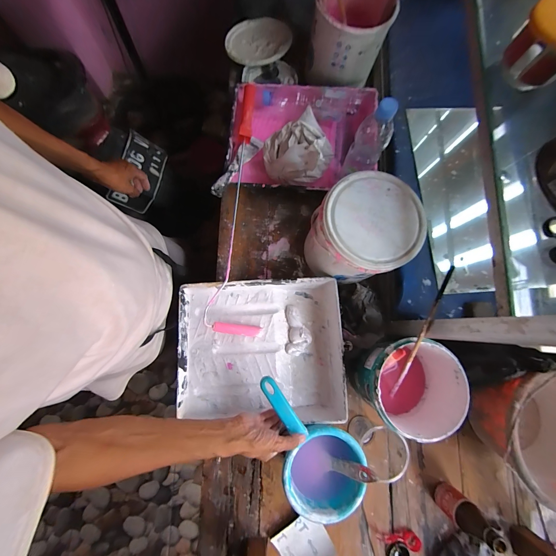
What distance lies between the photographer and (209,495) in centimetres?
54.9

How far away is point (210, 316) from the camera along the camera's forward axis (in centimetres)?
60.3

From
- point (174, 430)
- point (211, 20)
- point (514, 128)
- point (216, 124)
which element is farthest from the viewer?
point (216, 124)

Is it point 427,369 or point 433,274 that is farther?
point 433,274

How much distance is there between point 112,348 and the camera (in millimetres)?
336

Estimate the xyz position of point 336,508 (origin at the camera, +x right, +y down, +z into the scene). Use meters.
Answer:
(0.101, 0.400, 0.462)

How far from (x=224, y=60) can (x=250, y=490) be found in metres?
1.714

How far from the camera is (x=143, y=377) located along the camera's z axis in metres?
1.260

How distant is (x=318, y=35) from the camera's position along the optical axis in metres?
0.621

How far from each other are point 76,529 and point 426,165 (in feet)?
7.742

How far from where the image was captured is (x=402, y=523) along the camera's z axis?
0.560 m

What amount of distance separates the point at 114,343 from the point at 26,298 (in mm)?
132

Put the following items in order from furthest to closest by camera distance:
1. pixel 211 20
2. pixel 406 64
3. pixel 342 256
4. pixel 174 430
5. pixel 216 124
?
pixel 216 124 → pixel 211 20 → pixel 406 64 → pixel 342 256 → pixel 174 430

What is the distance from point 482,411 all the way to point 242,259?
62.5cm

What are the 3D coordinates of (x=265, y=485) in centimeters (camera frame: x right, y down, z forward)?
(-2.5, 43.3, 55.9)

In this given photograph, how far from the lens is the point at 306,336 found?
0.596m

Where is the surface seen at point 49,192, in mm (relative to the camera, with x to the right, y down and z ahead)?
(-217, -81, 253)

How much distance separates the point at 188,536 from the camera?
1.168 metres

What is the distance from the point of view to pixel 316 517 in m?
0.446

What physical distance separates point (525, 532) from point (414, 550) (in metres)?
0.241

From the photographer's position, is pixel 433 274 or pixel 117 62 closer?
pixel 433 274

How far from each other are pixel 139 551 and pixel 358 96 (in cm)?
188.6

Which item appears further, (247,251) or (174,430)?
(247,251)
